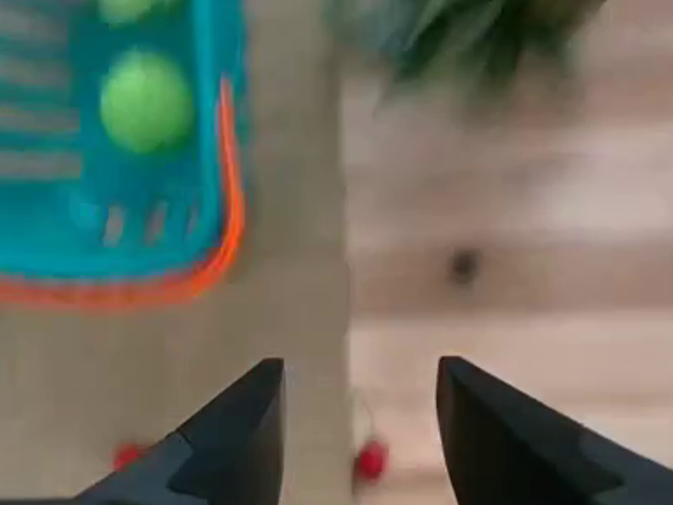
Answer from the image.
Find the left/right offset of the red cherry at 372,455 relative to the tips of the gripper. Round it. About 0.02 m to the right.
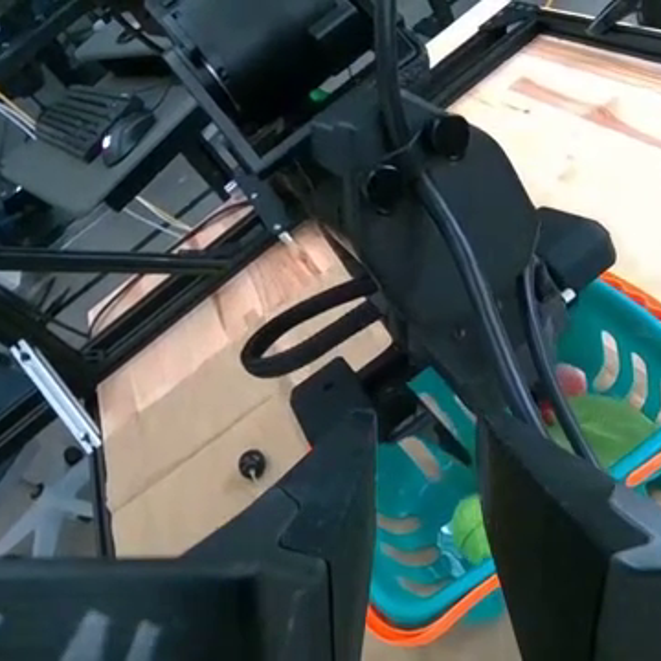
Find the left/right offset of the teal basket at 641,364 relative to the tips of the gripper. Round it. About 0.16 m to the right.
